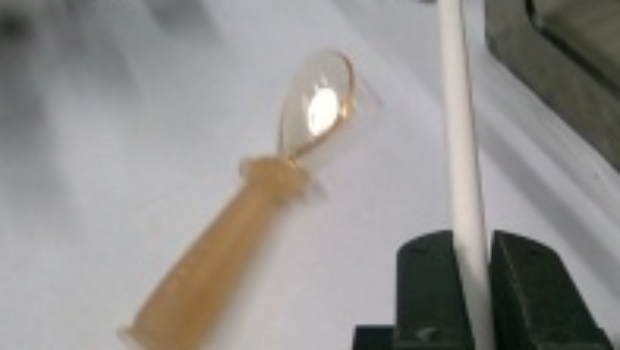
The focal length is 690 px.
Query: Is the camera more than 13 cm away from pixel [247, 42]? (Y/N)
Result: Y
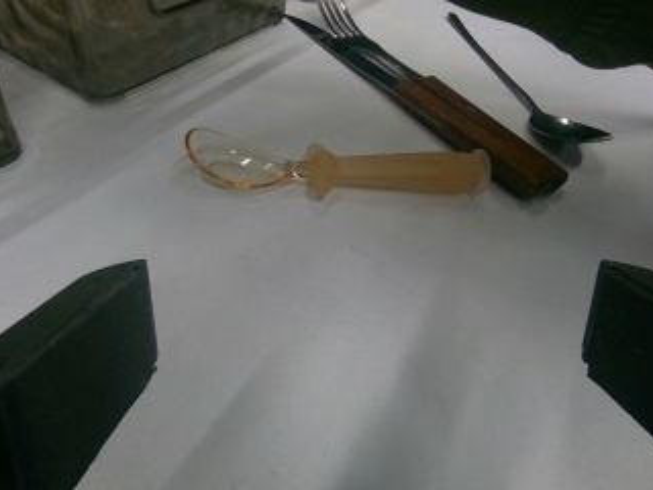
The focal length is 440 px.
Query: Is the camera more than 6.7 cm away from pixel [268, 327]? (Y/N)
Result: Y
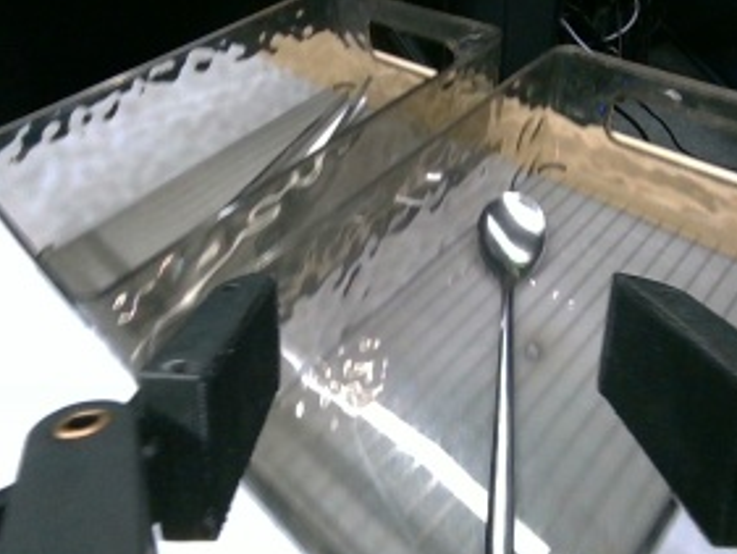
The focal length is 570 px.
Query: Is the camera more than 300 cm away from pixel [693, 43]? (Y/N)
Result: N
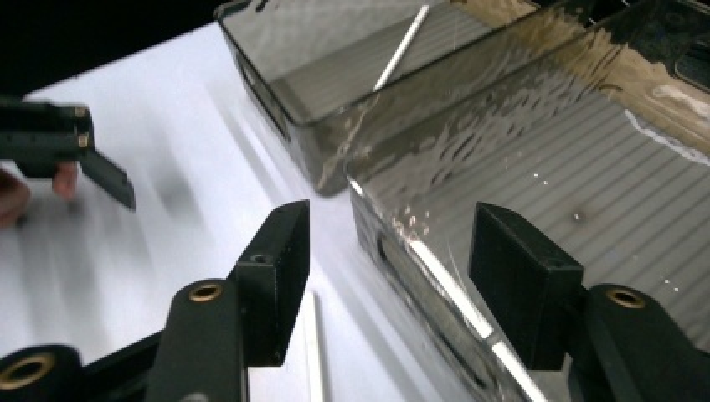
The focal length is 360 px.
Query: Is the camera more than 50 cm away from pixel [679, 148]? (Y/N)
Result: N
